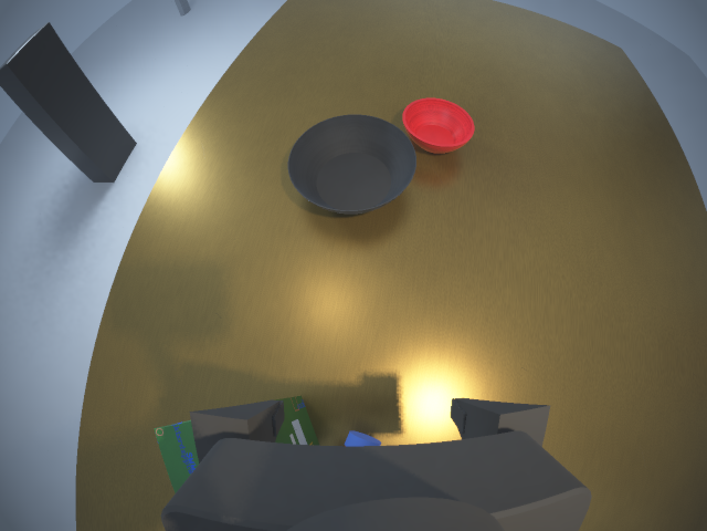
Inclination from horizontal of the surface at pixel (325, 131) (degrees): 64
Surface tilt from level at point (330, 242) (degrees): 0
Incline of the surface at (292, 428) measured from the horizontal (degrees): 90
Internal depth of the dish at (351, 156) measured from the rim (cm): 4.4
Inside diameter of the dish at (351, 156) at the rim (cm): 14.1
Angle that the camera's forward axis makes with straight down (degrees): 21
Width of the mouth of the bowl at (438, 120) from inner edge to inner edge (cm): 8.6
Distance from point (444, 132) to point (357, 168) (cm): 13.6
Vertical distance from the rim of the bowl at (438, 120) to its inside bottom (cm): 3.2
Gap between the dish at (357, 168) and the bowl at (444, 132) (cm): 1.3
